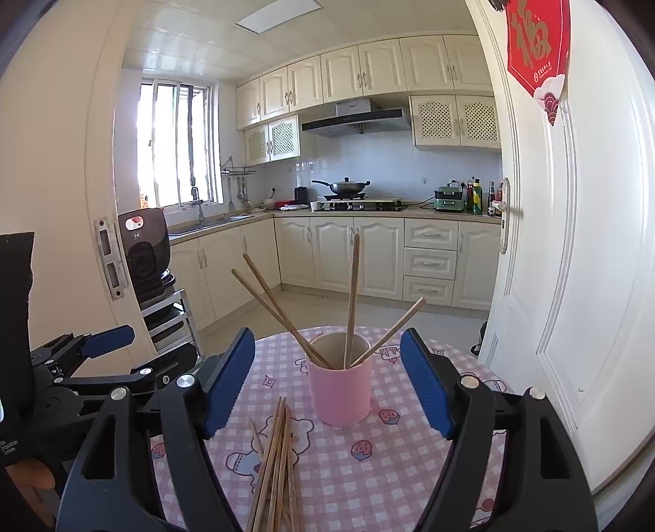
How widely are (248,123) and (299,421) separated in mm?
2779

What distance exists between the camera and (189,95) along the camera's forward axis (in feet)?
6.037

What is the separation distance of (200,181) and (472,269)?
100.87 inches

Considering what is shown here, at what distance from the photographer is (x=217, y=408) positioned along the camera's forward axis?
7.2 cm

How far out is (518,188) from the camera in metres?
0.550

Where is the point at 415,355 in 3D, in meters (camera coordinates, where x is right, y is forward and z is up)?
(0.038, 0.098, -0.038)

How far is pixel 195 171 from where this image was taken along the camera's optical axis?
7.095ft

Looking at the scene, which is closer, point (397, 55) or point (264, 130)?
point (397, 55)

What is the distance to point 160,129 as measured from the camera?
1.696 meters

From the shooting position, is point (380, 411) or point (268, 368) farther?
point (268, 368)

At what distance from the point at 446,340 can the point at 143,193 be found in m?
2.607

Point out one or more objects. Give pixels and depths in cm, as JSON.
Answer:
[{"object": "smooth pink cylindrical holder", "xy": [343, 393], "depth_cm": 26.5}, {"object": "thin wooden chopsticks", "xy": [273, 458], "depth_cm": 22.8}, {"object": "pink-and-white checked tablecloth", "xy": [393, 471], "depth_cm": 20.9}]

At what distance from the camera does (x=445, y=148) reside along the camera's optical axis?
68.60 inches

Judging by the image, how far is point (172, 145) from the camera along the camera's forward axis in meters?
1.854

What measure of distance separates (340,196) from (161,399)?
2.231 meters

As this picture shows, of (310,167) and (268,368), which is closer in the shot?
(268,368)

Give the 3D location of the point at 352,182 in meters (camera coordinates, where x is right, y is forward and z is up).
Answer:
(0.226, 2.106, 0.725)

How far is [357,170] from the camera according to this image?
91.33 inches
